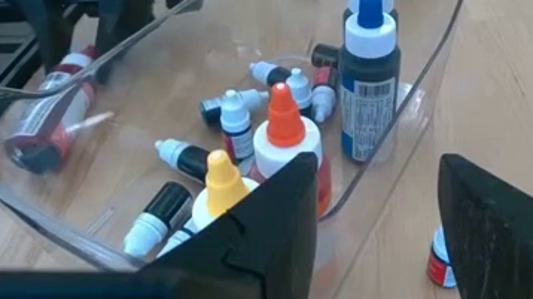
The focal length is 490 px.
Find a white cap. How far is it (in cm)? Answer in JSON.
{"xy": [235, 115], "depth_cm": 30.4}
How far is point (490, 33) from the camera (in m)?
0.421
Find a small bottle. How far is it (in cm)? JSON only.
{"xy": [288, 137], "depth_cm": 18.8}
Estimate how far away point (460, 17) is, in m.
0.444
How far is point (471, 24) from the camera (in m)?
0.433
